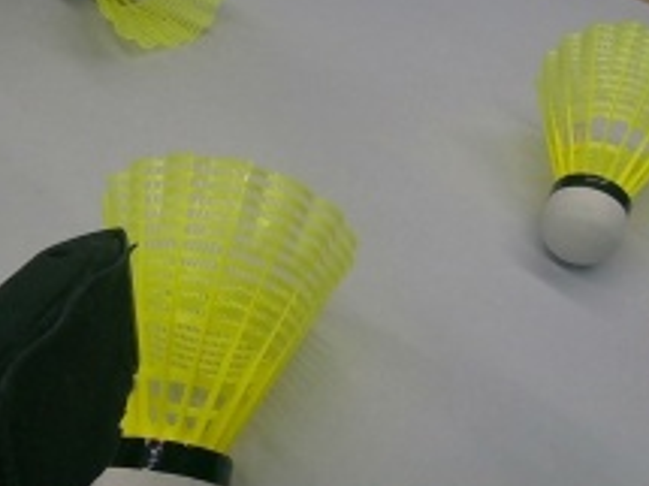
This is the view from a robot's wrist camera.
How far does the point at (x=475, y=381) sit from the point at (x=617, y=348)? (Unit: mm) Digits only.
49
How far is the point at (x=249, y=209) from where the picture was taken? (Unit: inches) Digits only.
5.6
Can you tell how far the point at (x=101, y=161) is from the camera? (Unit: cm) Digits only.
23.1
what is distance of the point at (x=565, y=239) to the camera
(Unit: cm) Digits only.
20.8
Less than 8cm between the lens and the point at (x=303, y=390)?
no
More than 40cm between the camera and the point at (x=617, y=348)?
no
